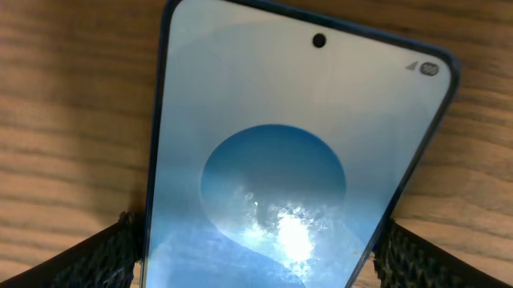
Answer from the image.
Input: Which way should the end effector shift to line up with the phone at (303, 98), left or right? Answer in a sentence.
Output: For alignment with the phone at (303, 98), the direction of travel is right.
